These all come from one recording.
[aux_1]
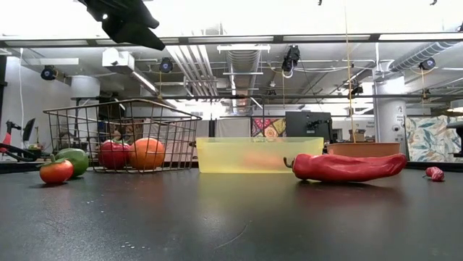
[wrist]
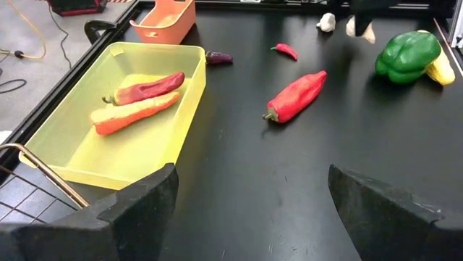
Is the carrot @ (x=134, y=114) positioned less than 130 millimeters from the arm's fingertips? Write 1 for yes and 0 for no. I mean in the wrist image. 0
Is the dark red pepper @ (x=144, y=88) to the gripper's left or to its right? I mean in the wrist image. Left.
